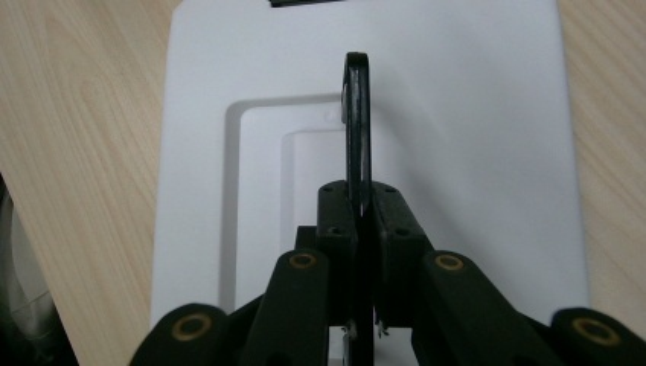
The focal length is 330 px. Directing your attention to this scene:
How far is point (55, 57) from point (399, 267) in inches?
9.47

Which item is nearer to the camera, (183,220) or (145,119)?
(183,220)

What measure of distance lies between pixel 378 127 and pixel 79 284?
180mm

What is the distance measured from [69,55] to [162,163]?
0.380 ft

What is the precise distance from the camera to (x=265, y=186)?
145mm

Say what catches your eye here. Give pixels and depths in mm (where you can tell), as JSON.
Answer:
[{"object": "thin black handle", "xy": [358, 115]}, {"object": "lid", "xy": [471, 115], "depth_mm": 133}]

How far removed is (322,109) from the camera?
145 millimetres

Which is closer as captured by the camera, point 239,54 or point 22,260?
point 239,54

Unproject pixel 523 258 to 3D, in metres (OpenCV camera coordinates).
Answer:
(0.075, 0.028, 0.124)

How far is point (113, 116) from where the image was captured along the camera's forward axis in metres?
0.189

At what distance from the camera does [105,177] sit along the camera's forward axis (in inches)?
7.30

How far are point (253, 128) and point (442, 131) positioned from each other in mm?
82

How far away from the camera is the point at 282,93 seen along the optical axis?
0.146 metres

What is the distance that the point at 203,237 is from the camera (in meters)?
0.144

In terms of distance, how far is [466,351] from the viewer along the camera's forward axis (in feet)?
0.166

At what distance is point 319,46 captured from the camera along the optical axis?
0.479 ft

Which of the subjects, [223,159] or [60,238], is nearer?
[223,159]

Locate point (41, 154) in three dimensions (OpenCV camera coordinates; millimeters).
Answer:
(-166, -17, 194)
